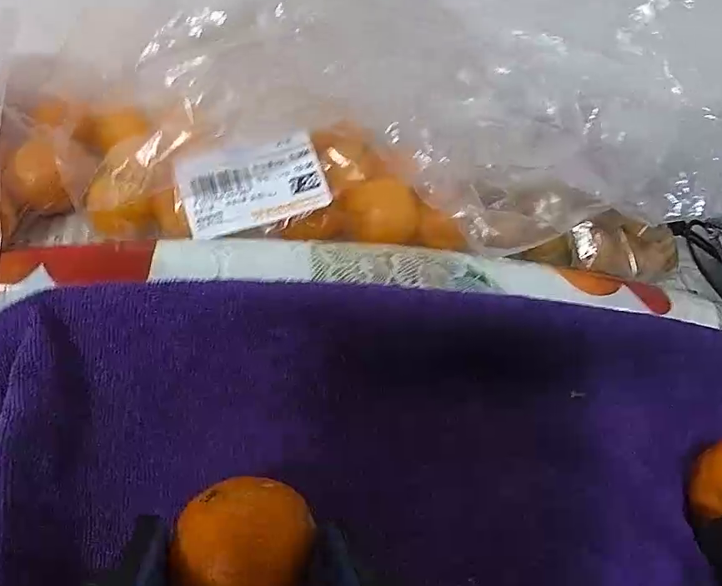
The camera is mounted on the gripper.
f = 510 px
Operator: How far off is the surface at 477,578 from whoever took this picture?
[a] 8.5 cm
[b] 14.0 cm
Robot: b
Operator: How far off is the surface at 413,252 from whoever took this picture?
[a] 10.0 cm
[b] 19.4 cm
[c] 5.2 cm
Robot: b
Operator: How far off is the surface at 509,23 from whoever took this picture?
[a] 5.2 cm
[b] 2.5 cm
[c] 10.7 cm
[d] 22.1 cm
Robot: d
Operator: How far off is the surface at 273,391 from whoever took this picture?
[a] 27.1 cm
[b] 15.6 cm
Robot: b
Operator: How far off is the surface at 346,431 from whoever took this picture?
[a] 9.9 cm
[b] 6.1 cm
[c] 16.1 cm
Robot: c
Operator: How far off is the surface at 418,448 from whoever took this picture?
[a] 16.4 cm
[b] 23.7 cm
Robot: a
